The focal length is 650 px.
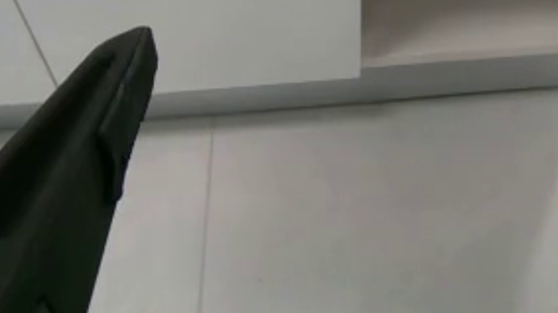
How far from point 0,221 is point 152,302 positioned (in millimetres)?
723

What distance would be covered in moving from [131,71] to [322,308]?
676 millimetres

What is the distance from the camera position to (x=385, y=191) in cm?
84.3

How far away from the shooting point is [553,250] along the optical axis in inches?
30.45

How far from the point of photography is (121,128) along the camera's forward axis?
11.3 cm

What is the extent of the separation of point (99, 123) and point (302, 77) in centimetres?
72.8

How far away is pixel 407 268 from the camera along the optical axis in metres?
0.780

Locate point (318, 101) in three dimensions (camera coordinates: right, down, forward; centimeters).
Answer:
(5.9, -8.0, 92.8)

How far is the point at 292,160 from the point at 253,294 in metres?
0.192

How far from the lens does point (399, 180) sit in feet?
2.789

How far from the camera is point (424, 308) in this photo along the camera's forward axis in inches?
29.50

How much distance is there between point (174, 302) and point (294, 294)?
0.456 ft

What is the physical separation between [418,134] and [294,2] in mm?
276

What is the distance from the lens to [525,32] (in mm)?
838

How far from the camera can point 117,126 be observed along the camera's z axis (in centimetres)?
11.1

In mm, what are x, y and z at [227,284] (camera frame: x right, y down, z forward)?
(-57, 149, 792)

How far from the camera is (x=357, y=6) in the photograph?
74.6 cm

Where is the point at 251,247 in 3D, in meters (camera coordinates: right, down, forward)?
(-0.030, 0.109, 0.816)
